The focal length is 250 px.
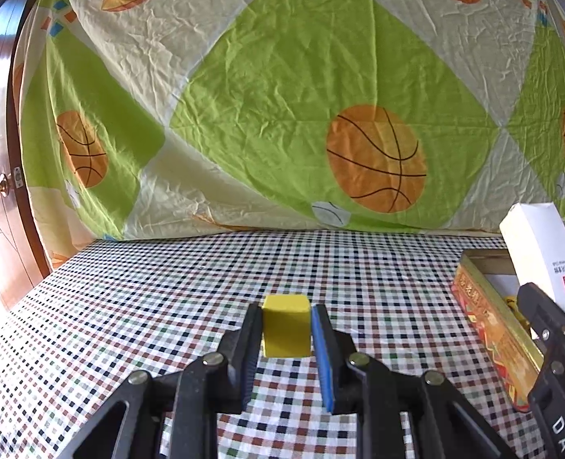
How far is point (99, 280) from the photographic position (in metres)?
0.307

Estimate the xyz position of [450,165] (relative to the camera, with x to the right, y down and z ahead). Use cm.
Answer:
(26.0, -10.5, 31.7)

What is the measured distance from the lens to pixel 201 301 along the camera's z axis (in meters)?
0.264

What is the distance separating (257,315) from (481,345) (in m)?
0.227

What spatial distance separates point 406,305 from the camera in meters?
0.239

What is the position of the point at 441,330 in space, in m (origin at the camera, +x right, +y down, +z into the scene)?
(0.159, 0.097, 0.197)

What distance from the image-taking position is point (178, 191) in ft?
1.266

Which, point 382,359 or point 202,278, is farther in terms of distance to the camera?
point 202,278

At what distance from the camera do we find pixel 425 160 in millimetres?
320

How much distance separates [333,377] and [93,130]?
49.7cm

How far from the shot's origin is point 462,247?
34.6 cm

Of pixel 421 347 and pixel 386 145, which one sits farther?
pixel 386 145

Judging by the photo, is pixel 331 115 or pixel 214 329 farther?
pixel 331 115

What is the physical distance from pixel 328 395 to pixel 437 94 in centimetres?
39.6

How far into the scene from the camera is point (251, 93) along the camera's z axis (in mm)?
307

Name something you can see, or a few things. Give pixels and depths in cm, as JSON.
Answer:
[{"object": "yellow block", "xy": [285, 324], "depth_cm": 11.8}, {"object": "checkered cloth", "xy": [170, 296], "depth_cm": 27.6}]

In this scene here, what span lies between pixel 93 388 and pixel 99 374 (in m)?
0.018

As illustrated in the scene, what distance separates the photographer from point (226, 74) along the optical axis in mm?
296
